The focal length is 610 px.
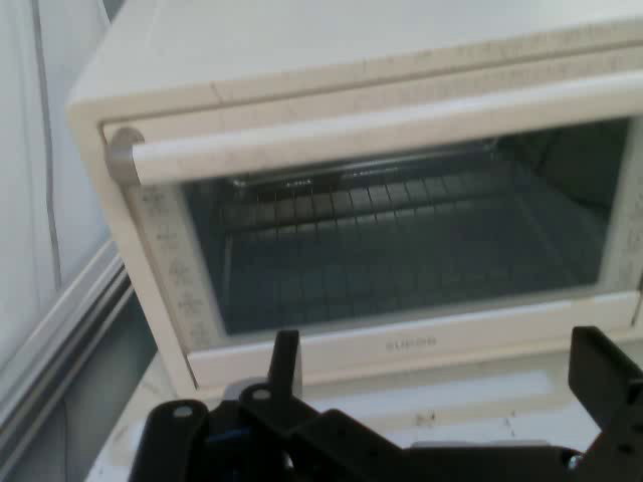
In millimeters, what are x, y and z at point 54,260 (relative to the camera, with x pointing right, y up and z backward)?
(-336, -26, -770)

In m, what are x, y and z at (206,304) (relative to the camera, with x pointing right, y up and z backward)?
(-0.091, -0.051, -0.476)

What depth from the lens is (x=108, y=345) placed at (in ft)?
2.482

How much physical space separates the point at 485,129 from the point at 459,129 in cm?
1.6

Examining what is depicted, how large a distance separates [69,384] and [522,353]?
0.473 meters

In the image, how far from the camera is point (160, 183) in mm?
371

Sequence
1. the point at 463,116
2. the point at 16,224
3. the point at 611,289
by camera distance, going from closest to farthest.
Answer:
the point at 463,116 < the point at 611,289 < the point at 16,224

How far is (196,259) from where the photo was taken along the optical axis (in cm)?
45.1

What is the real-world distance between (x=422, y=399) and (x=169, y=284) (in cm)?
21.3

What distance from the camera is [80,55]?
0.838 meters

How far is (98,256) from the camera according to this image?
798mm

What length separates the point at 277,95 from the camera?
0.395 meters

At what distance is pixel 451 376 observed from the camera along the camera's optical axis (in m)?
0.488

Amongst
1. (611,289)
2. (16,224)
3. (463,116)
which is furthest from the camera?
(16,224)

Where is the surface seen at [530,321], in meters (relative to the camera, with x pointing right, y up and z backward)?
(0.164, -0.064, -0.481)

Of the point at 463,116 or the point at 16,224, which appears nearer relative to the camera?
the point at 463,116

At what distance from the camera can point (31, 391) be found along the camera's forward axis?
23.97 inches

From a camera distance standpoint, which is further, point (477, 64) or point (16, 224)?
point (16, 224)

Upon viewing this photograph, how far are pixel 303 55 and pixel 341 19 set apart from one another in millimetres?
72

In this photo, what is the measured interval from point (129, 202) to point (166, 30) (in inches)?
6.37

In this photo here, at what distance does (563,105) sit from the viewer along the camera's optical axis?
1.191ft

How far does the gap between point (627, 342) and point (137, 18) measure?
1.610 ft

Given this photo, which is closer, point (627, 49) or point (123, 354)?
point (627, 49)
